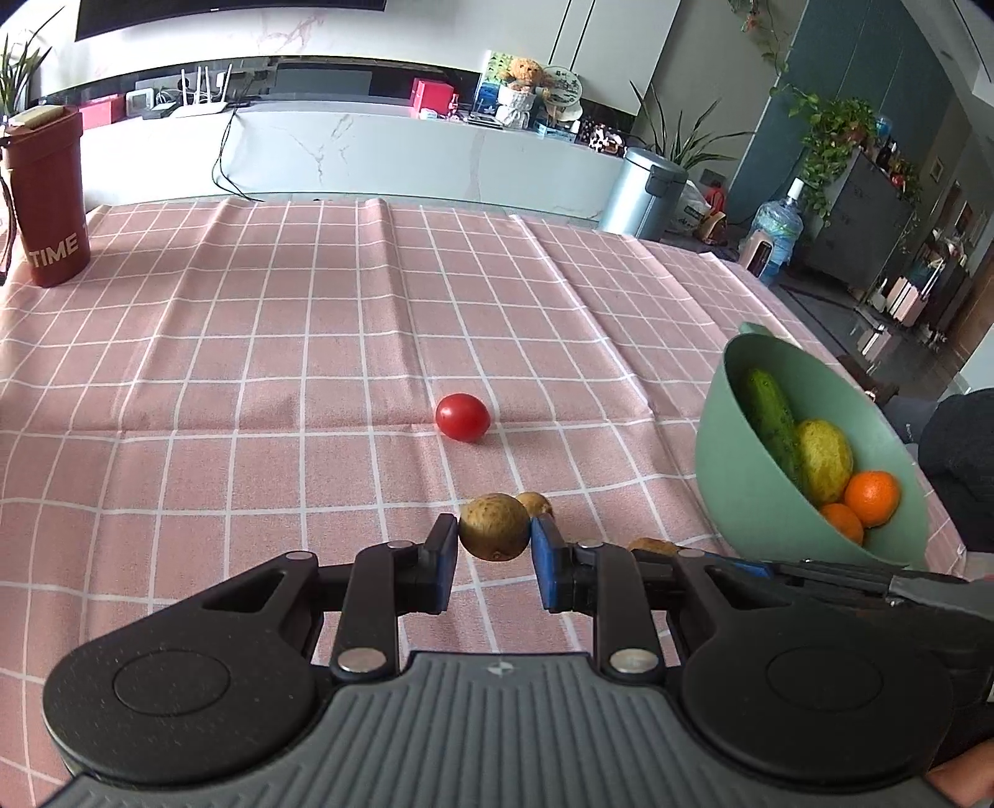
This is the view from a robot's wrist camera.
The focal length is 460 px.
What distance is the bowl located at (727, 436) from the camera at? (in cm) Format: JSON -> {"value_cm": 22.5}
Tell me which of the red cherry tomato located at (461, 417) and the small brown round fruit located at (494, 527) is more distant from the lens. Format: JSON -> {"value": "red cherry tomato"}
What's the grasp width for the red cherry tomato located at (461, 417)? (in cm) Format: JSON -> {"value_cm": 3.1}
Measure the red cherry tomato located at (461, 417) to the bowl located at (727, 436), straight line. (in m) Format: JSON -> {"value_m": 0.144}
